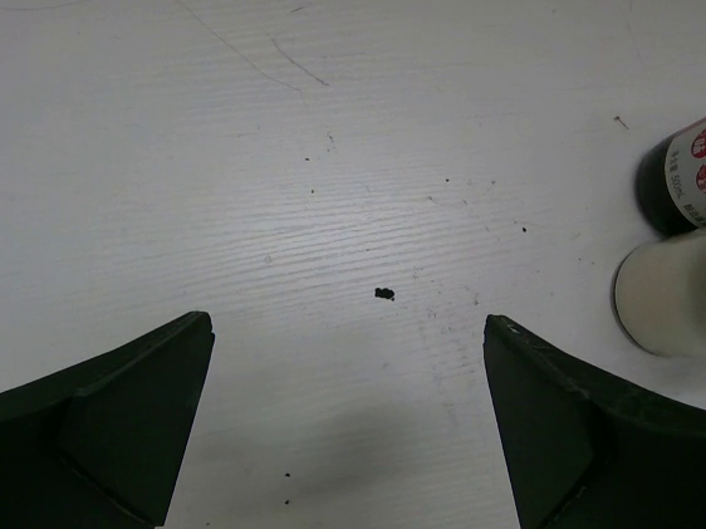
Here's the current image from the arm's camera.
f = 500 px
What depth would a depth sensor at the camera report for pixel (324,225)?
259 mm

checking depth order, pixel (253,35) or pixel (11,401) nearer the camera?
pixel (11,401)

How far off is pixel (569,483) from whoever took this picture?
88 mm

